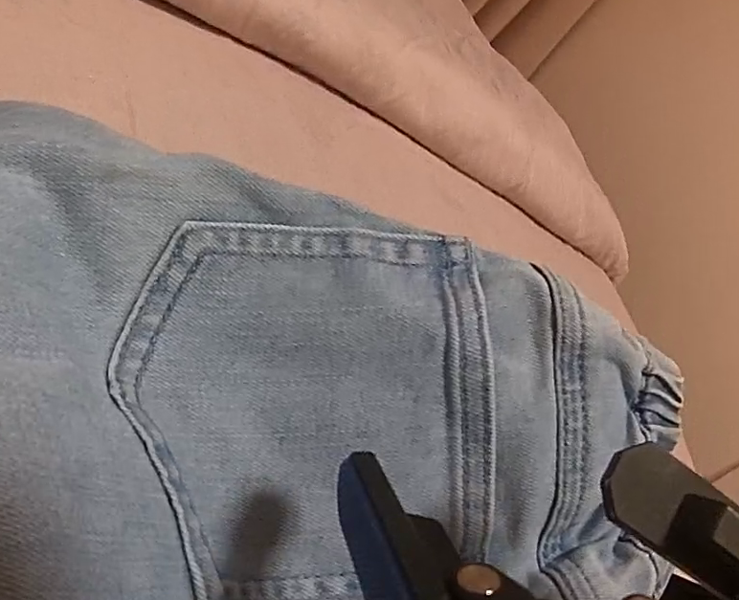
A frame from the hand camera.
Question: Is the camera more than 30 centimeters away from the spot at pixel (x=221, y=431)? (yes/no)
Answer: No.

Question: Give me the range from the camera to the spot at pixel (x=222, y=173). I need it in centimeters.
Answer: Around 17.2 centimeters.

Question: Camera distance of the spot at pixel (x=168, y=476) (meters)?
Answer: Around 0.129 meters.

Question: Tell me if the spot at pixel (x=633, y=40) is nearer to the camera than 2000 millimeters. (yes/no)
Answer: Yes.

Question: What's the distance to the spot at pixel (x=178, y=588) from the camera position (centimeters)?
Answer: Around 11.3 centimeters.

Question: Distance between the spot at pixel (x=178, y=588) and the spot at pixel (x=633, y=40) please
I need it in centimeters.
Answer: Around 170.1 centimeters.

